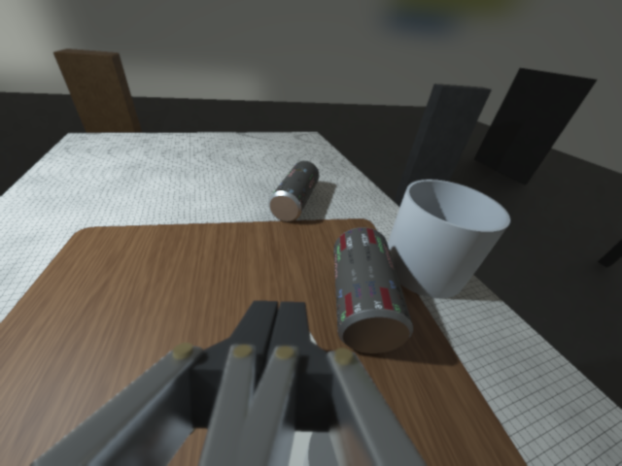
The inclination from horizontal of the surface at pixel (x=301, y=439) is 0°.
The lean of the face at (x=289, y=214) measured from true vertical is 1°.
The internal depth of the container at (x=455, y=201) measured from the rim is 0.097 meters.
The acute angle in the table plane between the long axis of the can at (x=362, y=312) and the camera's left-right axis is 88°.
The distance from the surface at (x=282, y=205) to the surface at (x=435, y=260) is 0.219 meters.
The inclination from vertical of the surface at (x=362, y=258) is 70°.
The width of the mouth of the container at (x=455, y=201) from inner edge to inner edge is 0.104 meters.
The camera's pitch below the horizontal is 38°.
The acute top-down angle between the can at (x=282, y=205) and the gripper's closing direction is 77°.
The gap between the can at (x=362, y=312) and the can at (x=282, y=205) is 0.093 meters.
